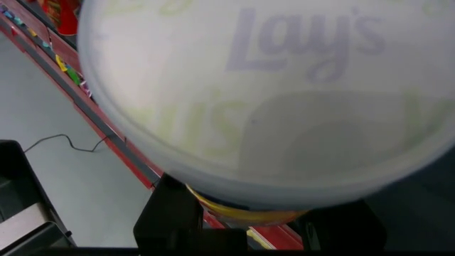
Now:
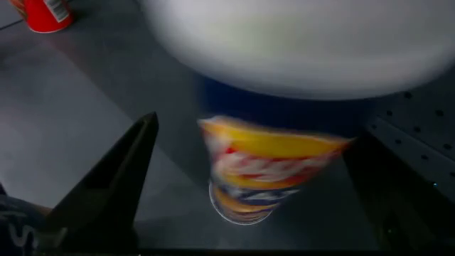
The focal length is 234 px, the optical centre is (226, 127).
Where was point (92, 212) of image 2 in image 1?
on the gripper
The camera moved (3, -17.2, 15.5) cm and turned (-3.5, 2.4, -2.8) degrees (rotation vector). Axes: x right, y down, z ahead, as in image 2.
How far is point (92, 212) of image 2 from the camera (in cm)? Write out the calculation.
In image 1: it moves with the camera, so can't triangulate
Depth ≈ 6.7 cm
